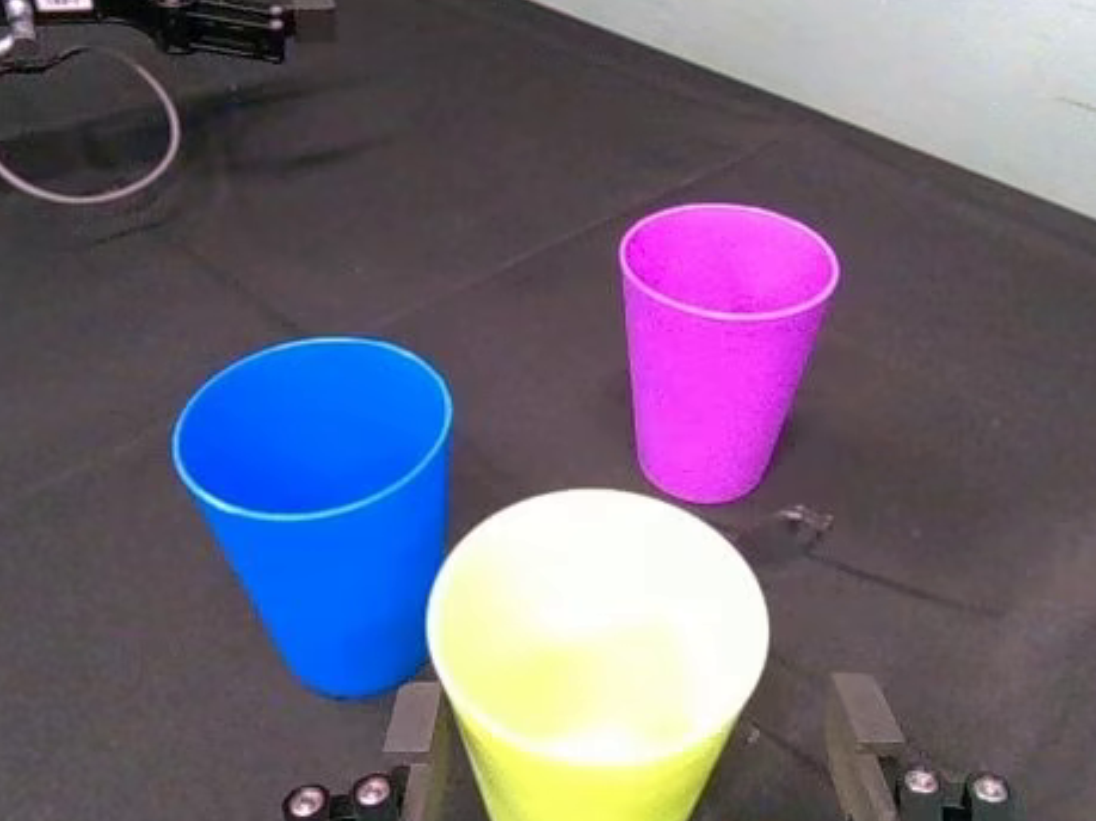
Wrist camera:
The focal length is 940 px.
max dimension of the purple cup at pixel column 729, row 287 ... 95 mm
the blue cup at pixel column 311, row 449 measured length ... 87 mm
deeper of the lime yellow-green cup at pixel column 598, row 624 and the blue cup at pixel column 311, row 449 ... the blue cup
lens-to-purple cup at pixel column 729, row 287 distance ... 317 mm
